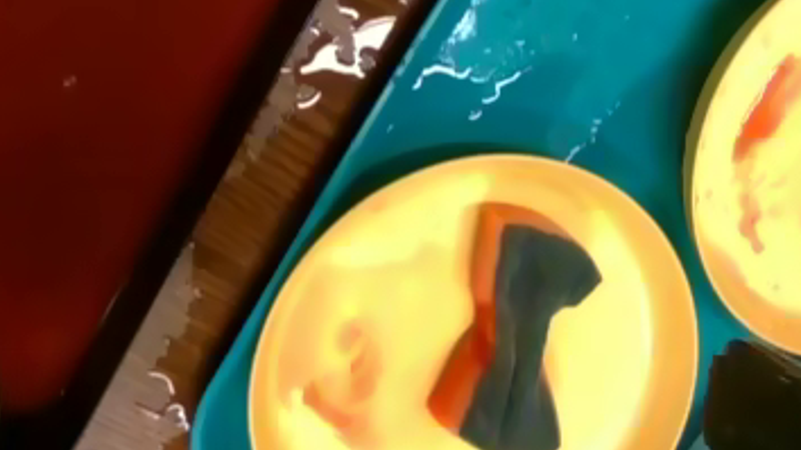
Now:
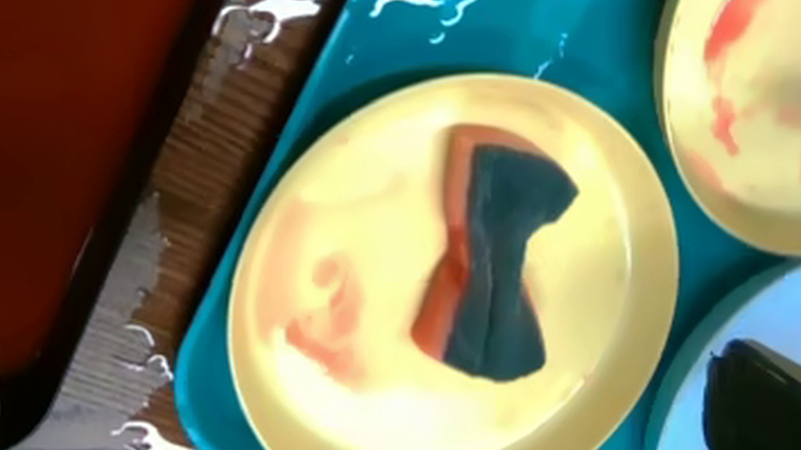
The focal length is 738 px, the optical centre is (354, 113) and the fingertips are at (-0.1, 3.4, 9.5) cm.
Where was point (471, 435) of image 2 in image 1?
out of view
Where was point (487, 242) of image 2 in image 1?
[512, 320]
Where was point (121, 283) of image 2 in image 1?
[151, 330]
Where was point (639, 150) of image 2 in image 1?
[665, 240]
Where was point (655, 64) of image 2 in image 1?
[685, 157]
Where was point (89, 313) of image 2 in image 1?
[118, 357]
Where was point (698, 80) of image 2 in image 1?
[726, 176]
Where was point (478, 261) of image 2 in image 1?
[502, 337]
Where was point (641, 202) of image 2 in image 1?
[664, 293]
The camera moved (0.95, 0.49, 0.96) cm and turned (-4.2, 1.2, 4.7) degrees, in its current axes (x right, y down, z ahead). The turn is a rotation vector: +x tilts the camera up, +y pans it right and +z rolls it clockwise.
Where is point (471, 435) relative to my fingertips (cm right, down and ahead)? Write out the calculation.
Match in image 1: out of view, so can't triangulate
Depth by eye: about 31.8 cm
Right of the camera = (x - centre x) * depth / focal length = (471 - 354) * 31.8 / 738 = 5.0 cm
Down from the camera = (y - centre y) * depth / focal length = (435 - 113) * 31.8 / 738 = 13.9 cm
Offset = (right, down, depth) - fingertips = (5.0, 13.9, 31.8) - (-0.1, 3.4, 9.5) = (5.1, 10.5, 22.3) cm
Would closing now pinch that exact spot? no
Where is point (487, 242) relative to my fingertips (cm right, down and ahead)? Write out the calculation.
Match in image 1: (512, 320)
Lens distortion: small
Without the rotation = (512, 320) rotated by (4.2, -1.2, -4.7) degrees = (507, 249)
Shift in x = 507 - 487 = 20 px
Pixels from centre = 507 - 354 = 153 px
Depth = (focal length * move right - pixels from centre * move ahead) / shift = (738 * 0.95 - 153 * 0.96) / 20 = (701.1 - 146.88) / 20 = 554.22 / 20 = 27.7 cm
Right of the camera = (x - centre x) * depth / focal length = (487 - 354) * 27.7 / 738 = 5.0 cm
Down from the camera = (y - centre y) * depth / focal length = (242 - 113) * 27.7 / 738 = 4.8 cm
Offset = (right, down, depth) - fingertips = (5.0, 4.8, 27.7) - (-0.1, 3.4, 9.5) = (5.1, 1.4, 18.2) cm
Would closing now pinch that exact spot? no
